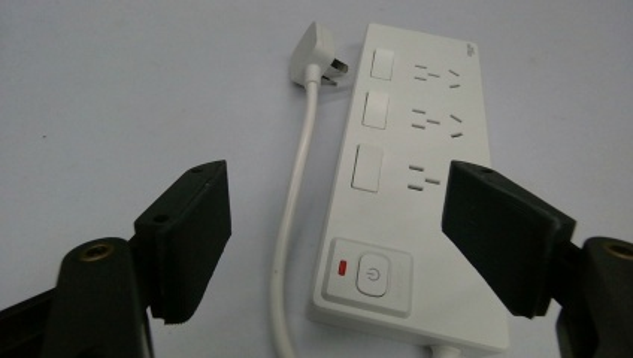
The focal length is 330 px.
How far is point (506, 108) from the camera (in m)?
0.248
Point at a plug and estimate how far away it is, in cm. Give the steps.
Pixel: (312, 52)
Opposite edges: (297, 47), (341, 73)
Size in pixels = √((341 − 297)² + (73 − 47)²) = 51 px
Actual size ≈ 3.6 cm
Distance from the camera = focal length × actual size / size in pixels = 330 × 3.6 / 51 = 23.3 cm
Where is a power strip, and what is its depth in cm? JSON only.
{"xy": [400, 290], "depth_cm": 14.2}
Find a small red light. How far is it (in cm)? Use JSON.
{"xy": [344, 263], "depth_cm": 14.6}
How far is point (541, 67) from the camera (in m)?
0.278
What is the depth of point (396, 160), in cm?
18.2
